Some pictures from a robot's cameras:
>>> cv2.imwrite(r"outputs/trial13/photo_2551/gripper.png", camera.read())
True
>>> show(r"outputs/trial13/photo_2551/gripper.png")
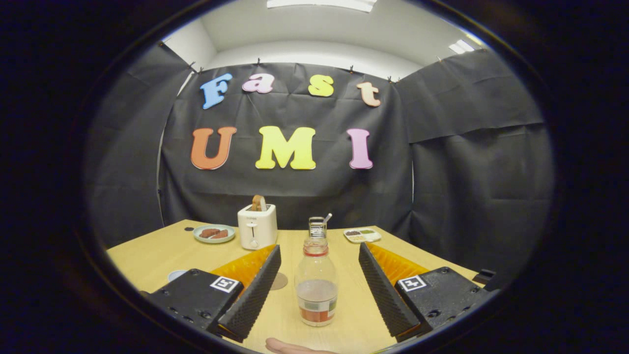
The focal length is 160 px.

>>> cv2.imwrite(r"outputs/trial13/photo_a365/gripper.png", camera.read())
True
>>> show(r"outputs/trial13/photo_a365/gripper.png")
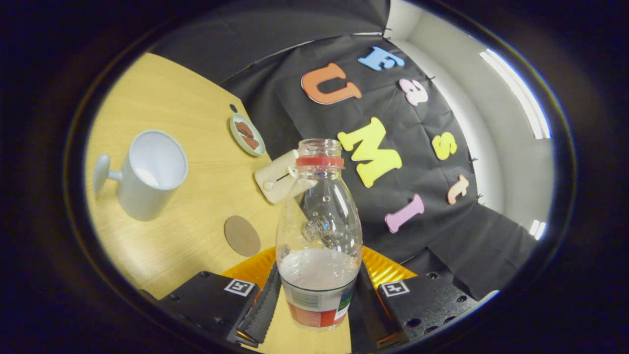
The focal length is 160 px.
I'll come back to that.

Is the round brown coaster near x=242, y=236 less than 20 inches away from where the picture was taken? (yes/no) Yes.
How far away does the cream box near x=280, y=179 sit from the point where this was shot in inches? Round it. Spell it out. Eighteen inches.
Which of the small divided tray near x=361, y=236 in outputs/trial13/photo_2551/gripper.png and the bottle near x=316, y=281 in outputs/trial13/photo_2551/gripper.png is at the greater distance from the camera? The small divided tray.
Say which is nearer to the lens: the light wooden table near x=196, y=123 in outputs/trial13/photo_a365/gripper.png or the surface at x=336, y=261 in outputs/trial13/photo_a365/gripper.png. The surface at x=336, y=261 in outputs/trial13/photo_a365/gripper.png.
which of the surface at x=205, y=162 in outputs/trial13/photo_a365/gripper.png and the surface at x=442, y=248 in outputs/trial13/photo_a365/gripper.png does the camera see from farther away The surface at x=442, y=248 in outputs/trial13/photo_a365/gripper.png.
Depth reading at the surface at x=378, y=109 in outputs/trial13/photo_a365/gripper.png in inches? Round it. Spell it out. Thirty-one inches.
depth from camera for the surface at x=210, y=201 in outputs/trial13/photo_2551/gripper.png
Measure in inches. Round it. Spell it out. Thirty-one inches.
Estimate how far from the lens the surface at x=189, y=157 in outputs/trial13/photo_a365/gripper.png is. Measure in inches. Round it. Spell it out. Ten inches.
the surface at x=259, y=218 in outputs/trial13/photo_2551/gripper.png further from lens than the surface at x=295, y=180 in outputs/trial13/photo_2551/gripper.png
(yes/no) No.
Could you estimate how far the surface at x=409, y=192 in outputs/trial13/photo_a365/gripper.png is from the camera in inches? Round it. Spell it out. Thirty-four inches.
